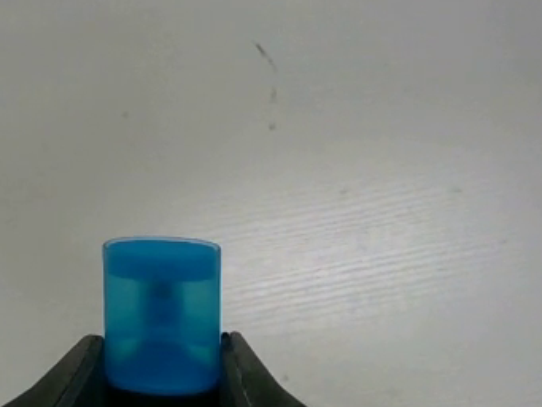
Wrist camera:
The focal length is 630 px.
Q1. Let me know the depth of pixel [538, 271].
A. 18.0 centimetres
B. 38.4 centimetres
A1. B

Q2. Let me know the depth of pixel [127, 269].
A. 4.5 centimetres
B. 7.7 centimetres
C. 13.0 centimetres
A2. C

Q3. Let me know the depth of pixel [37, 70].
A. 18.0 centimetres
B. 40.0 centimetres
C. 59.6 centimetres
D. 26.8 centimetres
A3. B

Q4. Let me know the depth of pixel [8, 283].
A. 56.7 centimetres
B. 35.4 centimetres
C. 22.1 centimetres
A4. B

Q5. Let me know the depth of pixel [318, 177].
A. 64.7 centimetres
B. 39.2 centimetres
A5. B

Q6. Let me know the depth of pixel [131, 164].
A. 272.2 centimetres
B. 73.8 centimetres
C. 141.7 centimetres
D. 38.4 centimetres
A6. D

